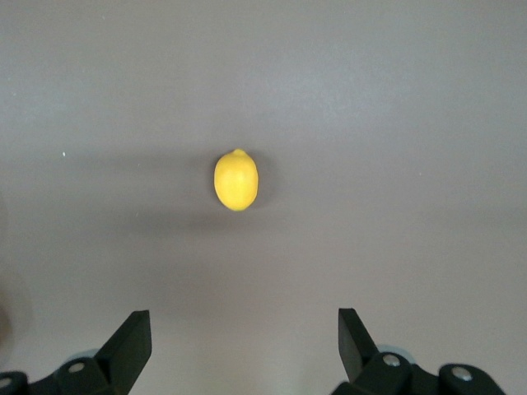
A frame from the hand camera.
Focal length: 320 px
Ignoring sideways offset, the lemon at (235,172) is ahead of the fingertips along the approach axis by 30.1 centimeters.
Getting the TCP in line with the lemon at (235,172) takes 3.0 centimeters to the left and 6.3 centimeters up.
